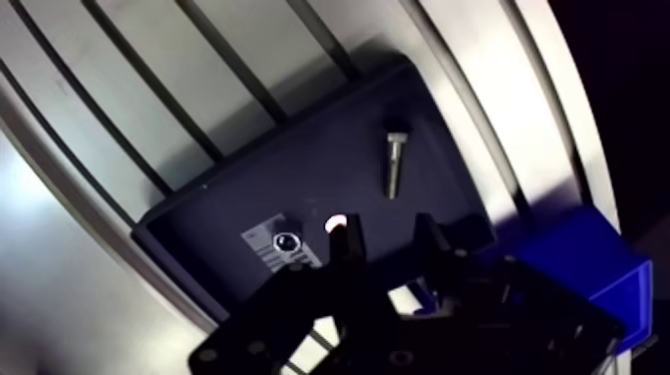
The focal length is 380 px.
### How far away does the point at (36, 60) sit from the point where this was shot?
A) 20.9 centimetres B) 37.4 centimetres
A)

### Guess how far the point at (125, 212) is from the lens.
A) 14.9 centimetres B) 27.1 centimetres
B)

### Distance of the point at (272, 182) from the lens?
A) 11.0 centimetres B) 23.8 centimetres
B)

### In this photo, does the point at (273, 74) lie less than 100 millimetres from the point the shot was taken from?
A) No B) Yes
A)

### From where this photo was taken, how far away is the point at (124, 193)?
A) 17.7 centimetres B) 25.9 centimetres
B)

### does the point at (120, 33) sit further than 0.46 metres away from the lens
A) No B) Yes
A)

